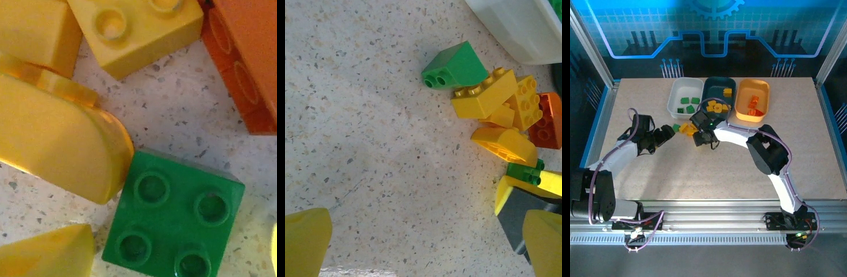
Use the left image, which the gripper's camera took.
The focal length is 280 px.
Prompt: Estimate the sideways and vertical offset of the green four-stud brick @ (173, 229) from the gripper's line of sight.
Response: left 0.002 m, up 0.016 m

